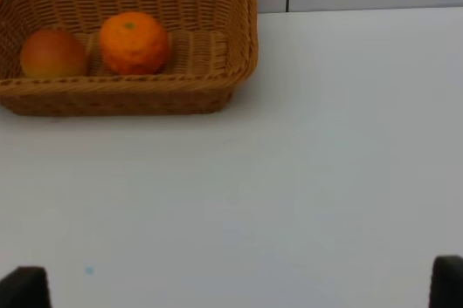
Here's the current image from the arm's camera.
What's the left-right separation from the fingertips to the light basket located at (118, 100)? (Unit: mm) left by 97 mm
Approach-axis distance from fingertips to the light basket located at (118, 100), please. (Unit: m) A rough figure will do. roughly 0.42 m
